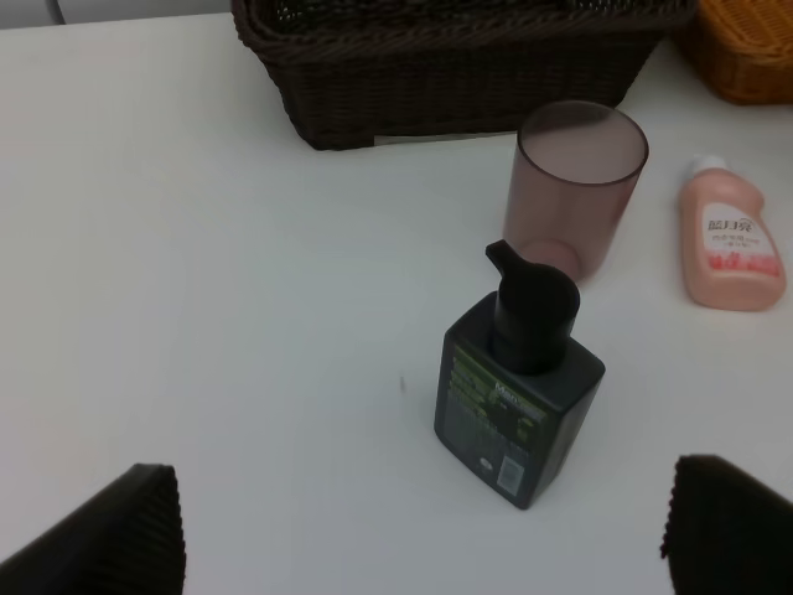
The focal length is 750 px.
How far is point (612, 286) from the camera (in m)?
0.497
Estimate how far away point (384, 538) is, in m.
0.388
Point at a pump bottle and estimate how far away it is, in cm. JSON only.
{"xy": [517, 386], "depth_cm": 31.7}
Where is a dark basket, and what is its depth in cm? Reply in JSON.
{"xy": [459, 63], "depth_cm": 50.4}
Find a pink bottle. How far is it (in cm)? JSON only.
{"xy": [731, 237], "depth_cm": 47.0}
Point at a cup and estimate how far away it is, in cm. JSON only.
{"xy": [579, 186], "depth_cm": 40.6}
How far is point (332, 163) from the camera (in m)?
0.565
